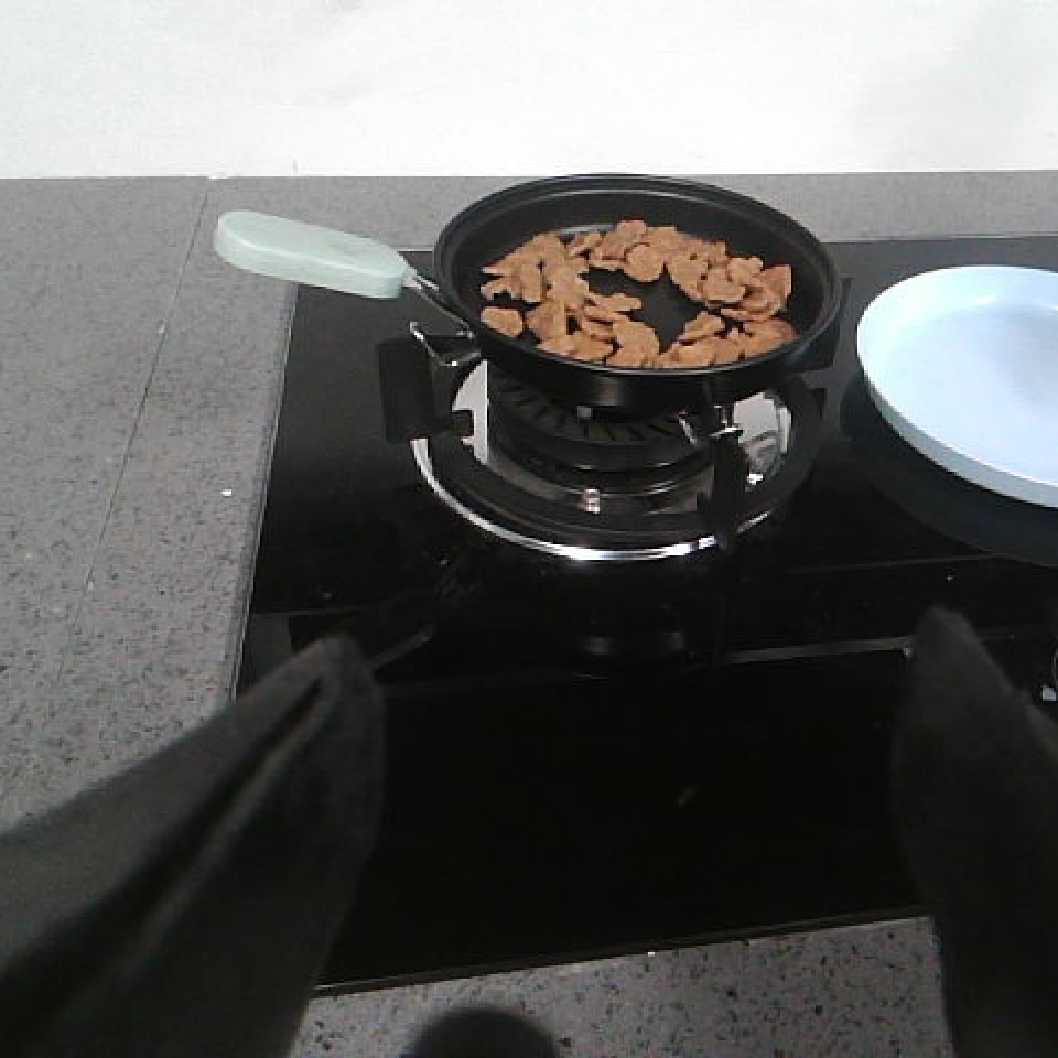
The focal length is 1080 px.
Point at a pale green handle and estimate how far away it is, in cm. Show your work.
Position in the image: (296, 252)
Opposite edges: (217, 233), (414, 279)
Apparent size = sqrt((414 - 217)^2 + (279 - 233)^2) = 202 px
Actual size: about 6.7 cm
Distance from the camera = focal length * actual size / apparent size = 1080 * 6.7 / 202 = 35.8 cm
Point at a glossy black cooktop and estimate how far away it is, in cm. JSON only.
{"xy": [640, 754], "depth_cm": 36.0}
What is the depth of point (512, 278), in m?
0.46
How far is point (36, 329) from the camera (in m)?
0.53
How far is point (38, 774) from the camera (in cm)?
34.6
